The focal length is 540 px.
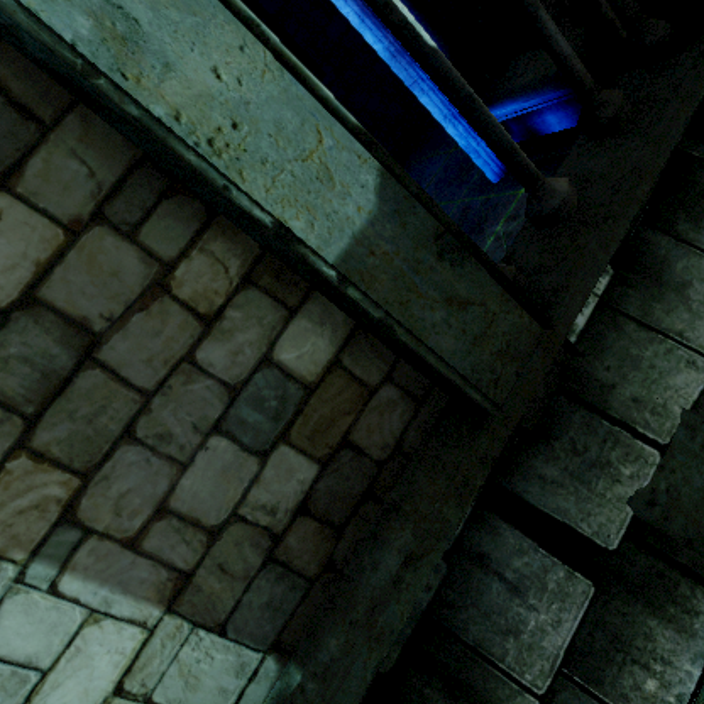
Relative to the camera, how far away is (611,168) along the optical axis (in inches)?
133

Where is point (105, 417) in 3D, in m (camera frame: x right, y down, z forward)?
(-1.10, 0.28, 2.54)

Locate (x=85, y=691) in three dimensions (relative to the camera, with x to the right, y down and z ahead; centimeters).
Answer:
(-121, 153, 270)

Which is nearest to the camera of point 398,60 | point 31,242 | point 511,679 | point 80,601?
point 31,242

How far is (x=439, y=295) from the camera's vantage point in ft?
8.86

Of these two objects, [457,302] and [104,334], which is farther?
[457,302]

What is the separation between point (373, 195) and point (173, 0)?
3.56ft

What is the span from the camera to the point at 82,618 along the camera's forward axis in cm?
264

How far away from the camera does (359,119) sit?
9.22 metres

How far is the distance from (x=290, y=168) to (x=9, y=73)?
1.15m

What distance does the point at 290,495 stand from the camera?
9.83 ft

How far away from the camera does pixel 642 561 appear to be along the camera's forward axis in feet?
9.49

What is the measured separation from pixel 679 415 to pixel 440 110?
4504 mm

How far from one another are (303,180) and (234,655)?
244 cm

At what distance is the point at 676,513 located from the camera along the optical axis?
291cm

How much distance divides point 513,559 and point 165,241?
2.42 meters

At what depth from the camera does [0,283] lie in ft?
7.48

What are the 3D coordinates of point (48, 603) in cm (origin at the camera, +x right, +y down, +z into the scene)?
(-132, 108, 257)

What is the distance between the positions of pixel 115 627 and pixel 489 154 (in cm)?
593

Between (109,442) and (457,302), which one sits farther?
(457,302)

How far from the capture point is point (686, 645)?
2.78 meters

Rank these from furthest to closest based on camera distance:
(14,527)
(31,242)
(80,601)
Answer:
(80,601), (14,527), (31,242)
